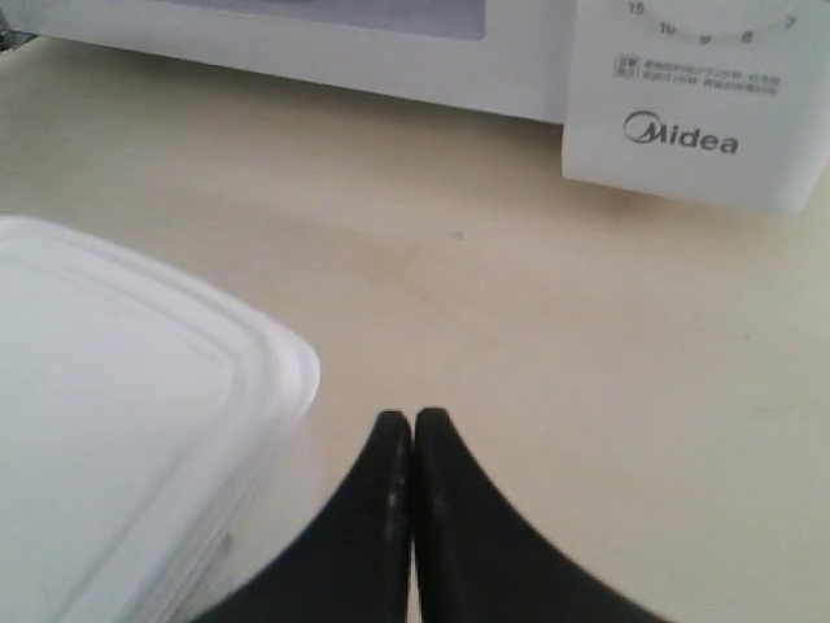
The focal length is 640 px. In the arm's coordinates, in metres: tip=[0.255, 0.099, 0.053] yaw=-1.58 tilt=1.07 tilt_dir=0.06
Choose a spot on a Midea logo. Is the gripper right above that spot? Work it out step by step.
Midea logo: pixel (680, 133)
Where the gripper would land: (435, 570)
Error right in the image ≈ 0.086 m
Error up in the image ≈ 0.120 m
Image right, in the arm's axes = (cos(yaw), sin(yaw)) = (cos(-1.58), sin(-1.58)) = (-0.009, -1.000)
Image up, in the arm's axes = (-sin(yaw), cos(yaw)) = (1.000, -0.009)
Move = error right · image right + error up · image up = 0.086 · (-0.009, -1.000) + 0.120 · (1.000, -0.009) = (0.119, -0.087) m
New position = tip + move = (0.255, 0.099) + (0.119, -0.087) = (0.374, 0.012) m
Distance to move = √(0.119² + (-0.087)²) = 0.147 m
Lined up (within 0.02 m)? 0.147 ≥ 0.02, so no
